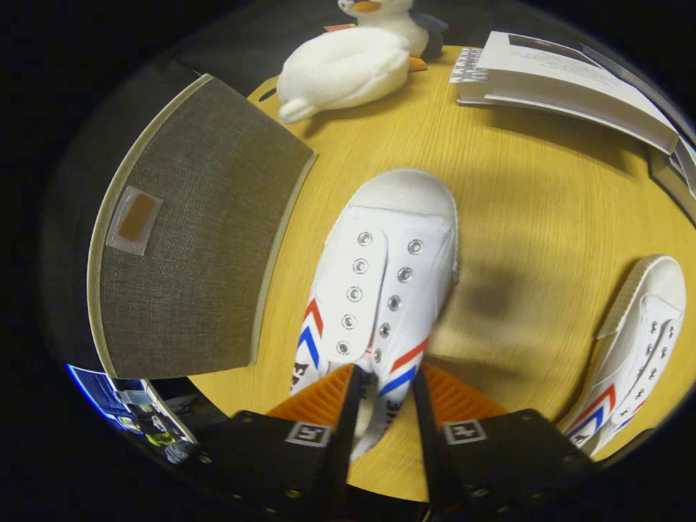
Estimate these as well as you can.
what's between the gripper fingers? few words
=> the heel end of a white shoe
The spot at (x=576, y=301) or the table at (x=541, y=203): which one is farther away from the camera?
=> The table at (x=541, y=203).
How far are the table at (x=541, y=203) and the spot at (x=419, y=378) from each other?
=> 0.171 metres.
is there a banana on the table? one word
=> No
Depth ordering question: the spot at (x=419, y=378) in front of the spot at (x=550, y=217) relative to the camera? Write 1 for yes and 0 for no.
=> 1
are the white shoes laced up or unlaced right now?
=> The white shoes are unlaced, with empty eyelets.
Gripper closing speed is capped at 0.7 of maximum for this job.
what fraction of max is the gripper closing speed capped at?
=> The closing speed is capped at 0.7 of maximum.
